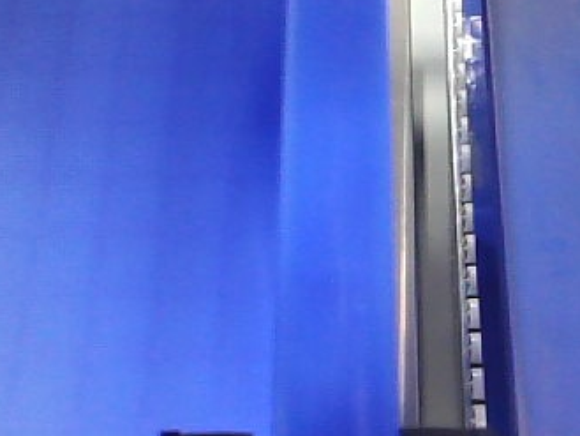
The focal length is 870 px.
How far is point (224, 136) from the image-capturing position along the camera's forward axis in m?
0.304

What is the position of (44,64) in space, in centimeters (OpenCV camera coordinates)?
(-8.5, -5.3, 30.9)

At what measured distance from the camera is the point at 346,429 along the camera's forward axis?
103 millimetres

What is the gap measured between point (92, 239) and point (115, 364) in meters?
0.043

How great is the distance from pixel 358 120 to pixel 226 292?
146 millimetres

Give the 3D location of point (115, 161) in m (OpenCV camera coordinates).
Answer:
(-0.058, -0.019, 0.293)

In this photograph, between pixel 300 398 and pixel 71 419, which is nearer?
pixel 300 398

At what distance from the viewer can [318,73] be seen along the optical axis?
15.2cm

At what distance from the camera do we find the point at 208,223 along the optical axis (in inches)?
11.42

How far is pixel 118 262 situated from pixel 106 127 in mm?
49

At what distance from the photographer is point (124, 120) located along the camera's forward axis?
299mm

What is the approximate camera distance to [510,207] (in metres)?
0.270

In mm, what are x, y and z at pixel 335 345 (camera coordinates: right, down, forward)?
(6, 17, 115)

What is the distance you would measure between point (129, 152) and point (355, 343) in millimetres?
195

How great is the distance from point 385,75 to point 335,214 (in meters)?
0.033

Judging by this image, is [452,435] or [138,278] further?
[138,278]

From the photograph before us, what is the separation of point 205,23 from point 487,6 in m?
0.100

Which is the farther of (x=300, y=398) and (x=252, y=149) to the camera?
(x=252, y=149)

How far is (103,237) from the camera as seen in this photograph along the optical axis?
28.2 cm

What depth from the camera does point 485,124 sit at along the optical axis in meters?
0.296

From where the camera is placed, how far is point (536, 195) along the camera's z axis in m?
0.271
